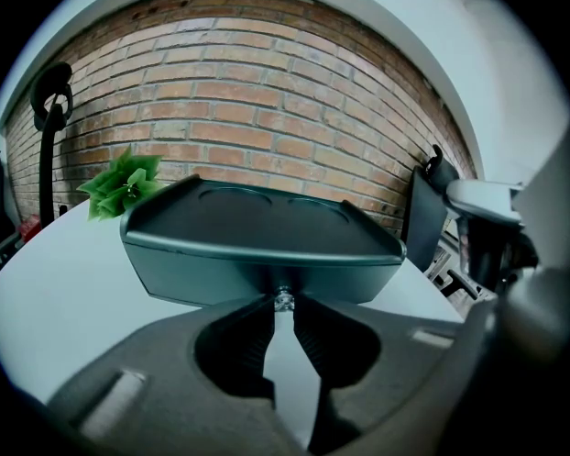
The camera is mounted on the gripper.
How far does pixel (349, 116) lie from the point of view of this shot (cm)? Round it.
33

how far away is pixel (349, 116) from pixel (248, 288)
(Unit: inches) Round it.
20

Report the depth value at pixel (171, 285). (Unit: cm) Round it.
10

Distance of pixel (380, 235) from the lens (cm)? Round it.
14

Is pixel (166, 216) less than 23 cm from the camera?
yes

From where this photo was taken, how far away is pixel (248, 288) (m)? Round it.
0.11

